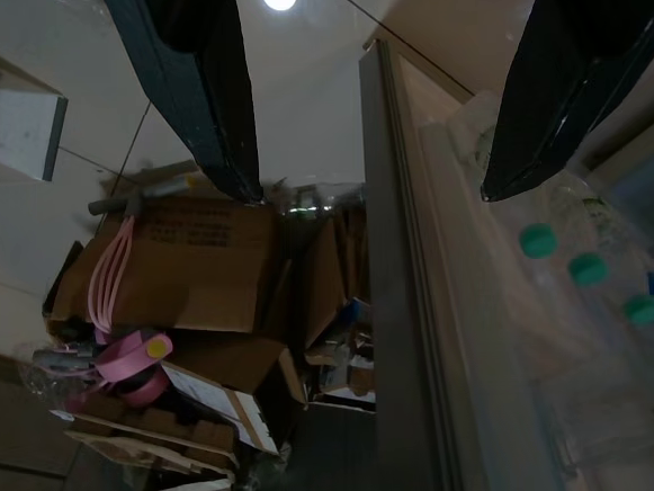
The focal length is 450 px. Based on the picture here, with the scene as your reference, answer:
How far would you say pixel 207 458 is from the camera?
85.6 cm

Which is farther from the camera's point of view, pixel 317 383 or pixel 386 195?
pixel 317 383

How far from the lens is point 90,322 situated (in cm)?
81.8

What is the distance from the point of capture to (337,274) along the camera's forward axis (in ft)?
2.920

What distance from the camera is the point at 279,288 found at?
905 mm

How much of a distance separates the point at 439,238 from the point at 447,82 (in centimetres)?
57.1

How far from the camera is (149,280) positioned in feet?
2.795

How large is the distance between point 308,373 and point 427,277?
643 millimetres

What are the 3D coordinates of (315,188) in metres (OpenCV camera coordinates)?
(-0.026, -0.127, 1.006)

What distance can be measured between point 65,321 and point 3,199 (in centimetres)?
41.6

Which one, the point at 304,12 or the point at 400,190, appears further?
the point at 304,12

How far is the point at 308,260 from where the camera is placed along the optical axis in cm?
101.6

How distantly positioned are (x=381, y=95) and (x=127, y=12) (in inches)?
21.41

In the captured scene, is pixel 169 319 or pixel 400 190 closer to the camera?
pixel 400 190

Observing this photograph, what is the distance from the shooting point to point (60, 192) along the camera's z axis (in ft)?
3.334

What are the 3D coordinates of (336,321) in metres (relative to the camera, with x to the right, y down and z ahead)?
(0.017, 0.152, 0.891)

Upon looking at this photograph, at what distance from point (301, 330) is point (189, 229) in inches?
12.40

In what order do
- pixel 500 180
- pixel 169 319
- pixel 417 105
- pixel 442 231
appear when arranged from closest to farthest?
1. pixel 500 180
2. pixel 442 231
3. pixel 417 105
4. pixel 169 319

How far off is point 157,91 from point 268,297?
0.836m

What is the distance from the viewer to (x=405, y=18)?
770mm

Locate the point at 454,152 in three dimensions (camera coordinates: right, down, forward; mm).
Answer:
(135, -98, 471)

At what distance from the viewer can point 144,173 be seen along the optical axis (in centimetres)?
98.4

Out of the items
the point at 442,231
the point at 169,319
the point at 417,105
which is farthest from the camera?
the point at 169,319
